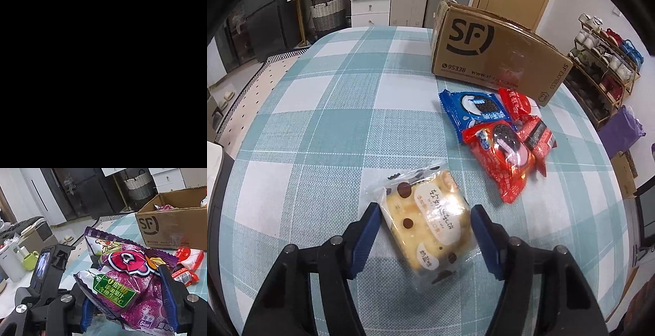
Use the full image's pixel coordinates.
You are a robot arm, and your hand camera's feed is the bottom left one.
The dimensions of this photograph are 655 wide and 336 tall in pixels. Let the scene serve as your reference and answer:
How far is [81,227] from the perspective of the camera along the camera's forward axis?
8.706ft

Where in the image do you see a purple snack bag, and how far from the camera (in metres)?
(134, 288), 0.096 metres

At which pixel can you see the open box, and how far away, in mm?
(183, 222), 292 mm

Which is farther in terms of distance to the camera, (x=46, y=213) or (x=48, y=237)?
(x=46, y=213)

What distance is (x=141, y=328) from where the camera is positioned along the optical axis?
0.301 ft

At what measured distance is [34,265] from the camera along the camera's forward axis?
3.225 feet

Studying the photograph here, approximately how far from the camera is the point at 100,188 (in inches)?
83.62

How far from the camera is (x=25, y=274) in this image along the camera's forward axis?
0.978 metres

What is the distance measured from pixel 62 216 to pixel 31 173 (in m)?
1.213

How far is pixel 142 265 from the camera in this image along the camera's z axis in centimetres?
10.6

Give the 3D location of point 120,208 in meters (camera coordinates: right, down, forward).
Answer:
(0.255, -0.657, 2.317)

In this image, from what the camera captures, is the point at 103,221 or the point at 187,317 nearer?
the point at 187,317

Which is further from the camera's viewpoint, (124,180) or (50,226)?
(50,226)

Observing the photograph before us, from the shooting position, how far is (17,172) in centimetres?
296.2

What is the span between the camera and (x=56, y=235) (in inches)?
116.37

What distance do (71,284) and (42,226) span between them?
1658mm

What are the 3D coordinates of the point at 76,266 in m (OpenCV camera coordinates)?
(-0.094, 0.050, 0.537)

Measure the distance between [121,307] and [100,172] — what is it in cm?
225.2

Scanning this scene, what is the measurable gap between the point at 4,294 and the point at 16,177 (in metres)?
3.185
